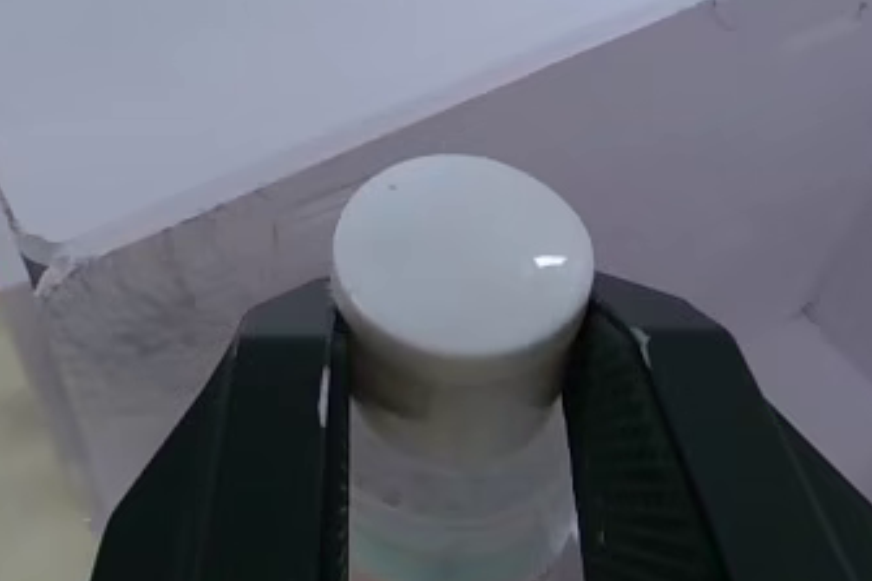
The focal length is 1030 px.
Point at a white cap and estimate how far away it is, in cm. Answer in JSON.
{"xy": [459, 274], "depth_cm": 9.2}
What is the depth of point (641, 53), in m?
0.154
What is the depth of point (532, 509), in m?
0.109
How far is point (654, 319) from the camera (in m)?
0.085
